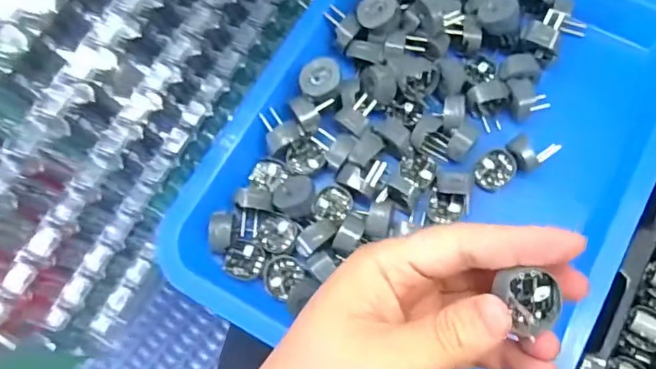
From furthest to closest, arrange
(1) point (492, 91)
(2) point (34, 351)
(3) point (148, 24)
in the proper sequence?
(2) point (34, 351) > (1) point (492, 91) > (3) point (148, 24)

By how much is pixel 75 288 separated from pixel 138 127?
97 millimetres

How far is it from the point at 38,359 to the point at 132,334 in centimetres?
78.7

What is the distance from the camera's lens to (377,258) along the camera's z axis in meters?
0.226

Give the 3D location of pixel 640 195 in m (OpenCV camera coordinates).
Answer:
(0.193, 0.007, 0.306)

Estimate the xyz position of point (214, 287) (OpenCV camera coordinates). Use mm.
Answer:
(-68, 64, 342)

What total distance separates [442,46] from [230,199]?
0.598 feet

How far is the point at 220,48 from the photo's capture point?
13.39 inches

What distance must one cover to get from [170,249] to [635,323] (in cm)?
28.8

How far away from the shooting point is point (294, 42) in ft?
1.257

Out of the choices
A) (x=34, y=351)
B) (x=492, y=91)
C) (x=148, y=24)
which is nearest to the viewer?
(x=148, y=24)

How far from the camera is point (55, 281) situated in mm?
311

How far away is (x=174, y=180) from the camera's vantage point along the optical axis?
36.2cm

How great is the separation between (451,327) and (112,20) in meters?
0.208

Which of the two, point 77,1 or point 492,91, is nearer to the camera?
point 77,1

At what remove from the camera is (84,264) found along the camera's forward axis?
1.039 feet

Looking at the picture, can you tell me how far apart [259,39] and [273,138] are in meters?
0.070

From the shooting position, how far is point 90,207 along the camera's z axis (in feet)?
1.017

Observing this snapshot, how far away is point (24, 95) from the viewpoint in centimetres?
24.9

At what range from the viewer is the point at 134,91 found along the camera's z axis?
0.299 metres

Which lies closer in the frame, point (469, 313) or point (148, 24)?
point (469, 313)

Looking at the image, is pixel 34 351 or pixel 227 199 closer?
pixel 227 199

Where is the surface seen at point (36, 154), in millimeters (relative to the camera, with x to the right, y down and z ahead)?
(-128, -14, 259)
